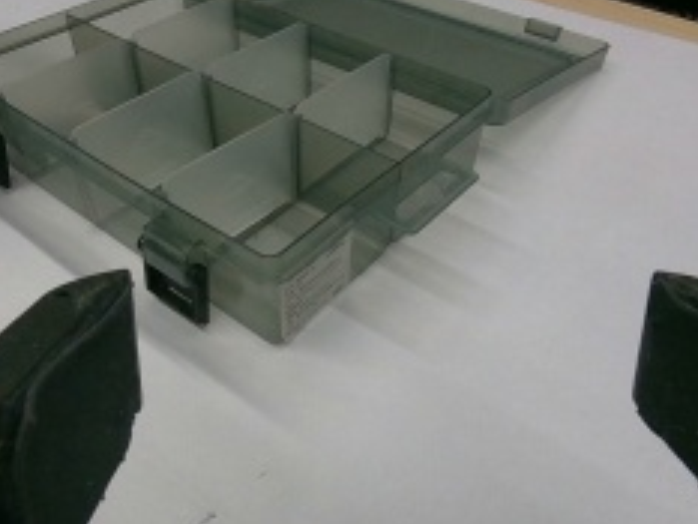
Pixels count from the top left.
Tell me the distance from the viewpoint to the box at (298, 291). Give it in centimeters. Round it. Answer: 20
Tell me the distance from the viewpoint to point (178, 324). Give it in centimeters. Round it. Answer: 22
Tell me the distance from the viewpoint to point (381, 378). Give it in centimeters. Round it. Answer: 21
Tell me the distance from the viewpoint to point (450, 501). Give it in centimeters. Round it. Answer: 18
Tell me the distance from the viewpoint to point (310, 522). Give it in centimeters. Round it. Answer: 17
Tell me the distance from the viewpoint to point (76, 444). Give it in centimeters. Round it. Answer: 7
